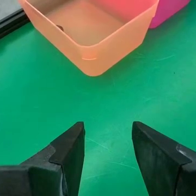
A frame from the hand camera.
The gap between the jaw tips and the orange bin at column 90, row 32 is about 9.2 inches.
